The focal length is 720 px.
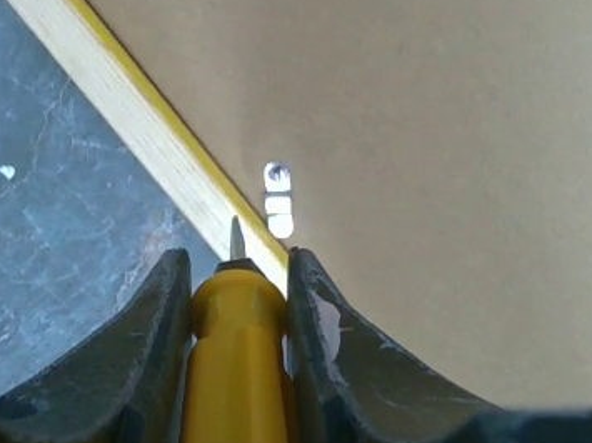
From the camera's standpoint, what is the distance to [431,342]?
24.5 cm

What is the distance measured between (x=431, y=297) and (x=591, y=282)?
0.049 metres

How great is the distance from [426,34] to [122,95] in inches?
3.58

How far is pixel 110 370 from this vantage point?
0.285ft

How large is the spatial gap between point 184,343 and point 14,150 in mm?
144

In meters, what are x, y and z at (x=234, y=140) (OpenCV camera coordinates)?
(-0.020, -0.025, 0.223)

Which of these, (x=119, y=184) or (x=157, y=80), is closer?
(x=157, y=80)

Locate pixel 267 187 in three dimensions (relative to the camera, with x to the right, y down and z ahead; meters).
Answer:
(-0.009, -0.011, 0.228)

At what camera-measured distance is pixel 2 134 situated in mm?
231

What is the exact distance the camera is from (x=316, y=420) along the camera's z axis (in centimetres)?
8.6

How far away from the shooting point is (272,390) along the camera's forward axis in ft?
0.346

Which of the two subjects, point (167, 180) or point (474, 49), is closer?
point (474, 49)

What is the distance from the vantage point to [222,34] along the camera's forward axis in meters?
0.209

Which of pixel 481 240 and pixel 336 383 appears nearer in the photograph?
pixel 336 383

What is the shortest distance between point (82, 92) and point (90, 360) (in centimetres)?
15.4

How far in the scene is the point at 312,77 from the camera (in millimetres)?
213

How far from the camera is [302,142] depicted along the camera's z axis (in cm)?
22.2

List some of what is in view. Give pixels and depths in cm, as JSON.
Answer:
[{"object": "small silver clip", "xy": [277, 199], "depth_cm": 23.0}, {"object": "yellow-handled screwdriver", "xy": [239, 410], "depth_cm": 10.1}]
